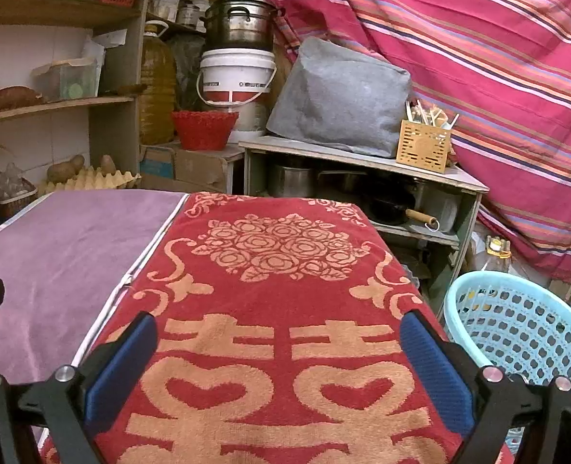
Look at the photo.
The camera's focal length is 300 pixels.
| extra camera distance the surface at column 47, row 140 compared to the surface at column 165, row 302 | 44 centimetres |
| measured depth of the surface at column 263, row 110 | 108 centimetres |
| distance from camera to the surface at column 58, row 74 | 54 centimetres |
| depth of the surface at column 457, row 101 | 93 centimetres |
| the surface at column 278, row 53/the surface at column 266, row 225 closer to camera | the surface at column 266, row 225 |
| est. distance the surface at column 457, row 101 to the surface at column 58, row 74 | 134 centimetres |
